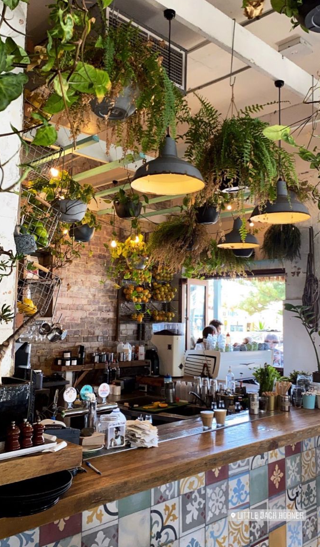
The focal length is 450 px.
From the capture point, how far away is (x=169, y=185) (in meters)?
2.34

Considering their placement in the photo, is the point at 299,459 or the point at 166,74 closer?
the point at 166,74

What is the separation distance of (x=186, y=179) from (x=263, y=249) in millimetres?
3004

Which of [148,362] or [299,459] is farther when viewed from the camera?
[148,362]

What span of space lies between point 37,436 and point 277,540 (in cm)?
192

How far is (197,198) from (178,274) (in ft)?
15.7

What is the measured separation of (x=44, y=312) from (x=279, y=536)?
1933 mm

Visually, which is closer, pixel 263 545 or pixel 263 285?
pixel 263 545

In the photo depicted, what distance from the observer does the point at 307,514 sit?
9.29 ft

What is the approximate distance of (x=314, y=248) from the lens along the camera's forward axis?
15.5 ft

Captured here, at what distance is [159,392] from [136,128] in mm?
3968

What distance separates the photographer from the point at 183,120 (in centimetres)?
251

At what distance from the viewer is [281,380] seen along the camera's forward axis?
3.67 meters

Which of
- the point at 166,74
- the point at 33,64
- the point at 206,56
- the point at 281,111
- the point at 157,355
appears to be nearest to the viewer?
the point at 33,64

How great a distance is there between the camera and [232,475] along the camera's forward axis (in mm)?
2392

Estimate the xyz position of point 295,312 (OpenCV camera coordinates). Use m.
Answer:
(1.37, 0.39, 4.57)

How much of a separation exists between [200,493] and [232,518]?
12.2 inches

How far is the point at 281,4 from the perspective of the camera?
4.13 ft

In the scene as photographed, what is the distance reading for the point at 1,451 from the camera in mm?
1262

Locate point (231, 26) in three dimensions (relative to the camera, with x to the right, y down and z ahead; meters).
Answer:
(0.42, -1.47, 2.69)

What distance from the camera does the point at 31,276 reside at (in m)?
5.22

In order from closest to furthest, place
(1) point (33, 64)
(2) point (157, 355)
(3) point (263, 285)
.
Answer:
(1) point (33, 64), (2) point (157, 355), (3) point (263, 285)

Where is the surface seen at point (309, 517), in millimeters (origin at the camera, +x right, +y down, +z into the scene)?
(935, 1523, 2844)
